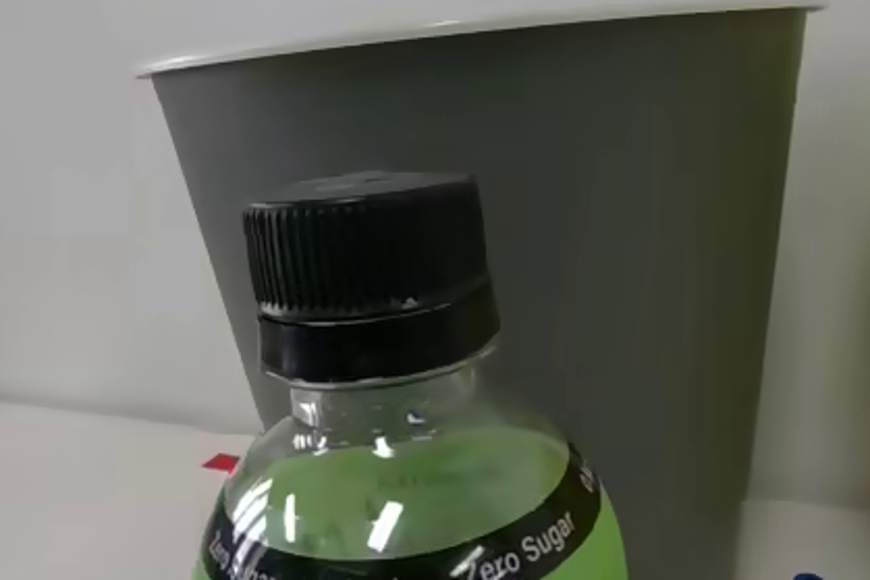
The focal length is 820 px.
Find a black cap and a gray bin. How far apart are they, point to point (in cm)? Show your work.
Black cap: at (347, 277), depth ≈ 9.0 cm
Gray bin: at (634, 213), depth ≈ 19.8 cm
Offset in the image plane ≈ 5.8 cm
Depth offset = 19.8 − 9.0 = 10.8 cm
Distance = √(offset in the image plane² + depth offset²) = √(5.8² + 10.8²) = 12.3 cm
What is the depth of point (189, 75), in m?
0.19
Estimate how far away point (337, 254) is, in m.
0.09
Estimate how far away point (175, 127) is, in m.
0.21
